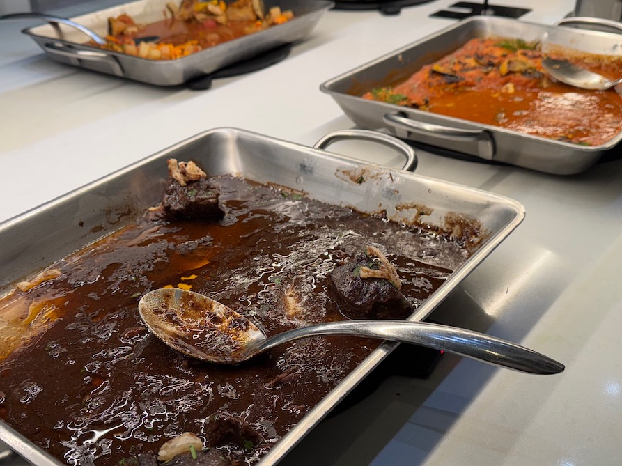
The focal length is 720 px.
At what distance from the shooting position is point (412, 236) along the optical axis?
0.86m

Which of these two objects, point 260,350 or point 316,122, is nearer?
point 260,350

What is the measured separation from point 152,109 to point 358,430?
89 centimetres

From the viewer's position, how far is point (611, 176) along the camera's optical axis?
111cm

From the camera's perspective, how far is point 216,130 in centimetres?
103

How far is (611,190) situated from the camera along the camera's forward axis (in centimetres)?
107

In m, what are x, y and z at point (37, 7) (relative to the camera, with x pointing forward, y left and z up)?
(3.05, 1.19, 0.98)

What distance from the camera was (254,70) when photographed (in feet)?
4.96

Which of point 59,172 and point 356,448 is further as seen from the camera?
point 59,172

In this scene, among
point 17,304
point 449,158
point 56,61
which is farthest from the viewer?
point 56,61

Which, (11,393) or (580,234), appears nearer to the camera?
(11,393)

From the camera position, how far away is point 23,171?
1.12m

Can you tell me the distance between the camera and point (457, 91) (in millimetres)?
1277

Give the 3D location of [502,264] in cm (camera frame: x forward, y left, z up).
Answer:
(90, -23, -4)

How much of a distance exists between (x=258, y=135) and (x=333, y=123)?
0.28m

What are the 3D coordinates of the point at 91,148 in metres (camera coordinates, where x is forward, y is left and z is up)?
(1.19, 0.37, 0.14)

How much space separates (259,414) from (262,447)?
4cm

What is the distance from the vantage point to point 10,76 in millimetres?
1532

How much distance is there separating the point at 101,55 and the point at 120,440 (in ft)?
3.33

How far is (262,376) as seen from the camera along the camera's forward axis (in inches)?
24.9

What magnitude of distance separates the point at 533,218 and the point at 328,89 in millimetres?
371

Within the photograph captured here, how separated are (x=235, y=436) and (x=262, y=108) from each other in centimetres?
86

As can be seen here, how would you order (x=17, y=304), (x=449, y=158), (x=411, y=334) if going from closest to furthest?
1. (x=411, y=334)
2. (x=17, y=304)
3. (x=449, y=158)
